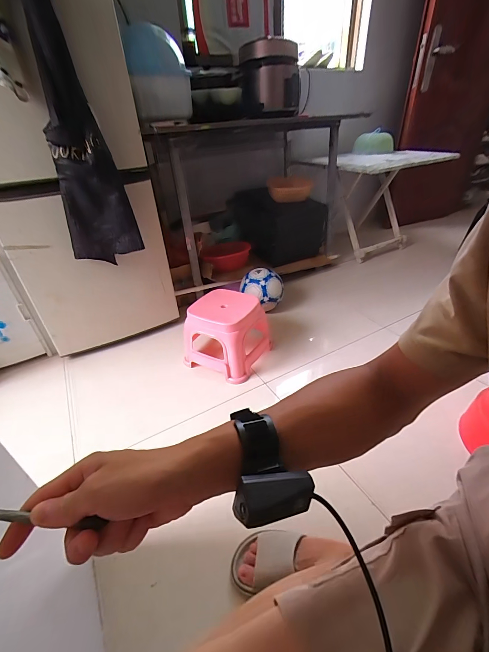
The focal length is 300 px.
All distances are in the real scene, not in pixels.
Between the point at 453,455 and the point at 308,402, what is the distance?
31.72 inches

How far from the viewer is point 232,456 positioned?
268 mm

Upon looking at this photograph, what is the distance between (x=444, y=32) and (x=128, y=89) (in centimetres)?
196.0

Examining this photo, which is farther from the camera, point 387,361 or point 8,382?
point 8,382

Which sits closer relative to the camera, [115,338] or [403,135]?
[115,338]

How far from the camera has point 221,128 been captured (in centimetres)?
111.1

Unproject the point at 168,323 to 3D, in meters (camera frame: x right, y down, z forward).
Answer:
(-0.340, -0.011, 1.335)

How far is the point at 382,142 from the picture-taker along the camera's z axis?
1.786m

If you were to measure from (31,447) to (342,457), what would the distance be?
3.757 ft

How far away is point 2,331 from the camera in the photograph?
1064 millimetres

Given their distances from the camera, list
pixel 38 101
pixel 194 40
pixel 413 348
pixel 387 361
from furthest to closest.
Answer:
pixel 194 40 > pixel 38 101 > pixel 387 361 > pixel 413 348

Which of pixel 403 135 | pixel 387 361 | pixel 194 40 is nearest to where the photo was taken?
pixel 387 361

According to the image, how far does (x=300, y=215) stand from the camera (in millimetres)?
1581

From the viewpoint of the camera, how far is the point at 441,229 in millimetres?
2074

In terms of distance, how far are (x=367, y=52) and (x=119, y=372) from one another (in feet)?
8.584

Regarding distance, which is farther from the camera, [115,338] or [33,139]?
[115,338]

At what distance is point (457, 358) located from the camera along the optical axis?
267 mm

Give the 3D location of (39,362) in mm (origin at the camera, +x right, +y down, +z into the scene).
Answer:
(-811, 145, 1189)

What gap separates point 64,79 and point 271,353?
102.6cm

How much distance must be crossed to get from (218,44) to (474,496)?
1941 millimetres

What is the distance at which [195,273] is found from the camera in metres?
1.407

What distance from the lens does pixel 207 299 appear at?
109.4cm

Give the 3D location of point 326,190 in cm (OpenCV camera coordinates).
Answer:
(42.4, -70.2, 155.3)
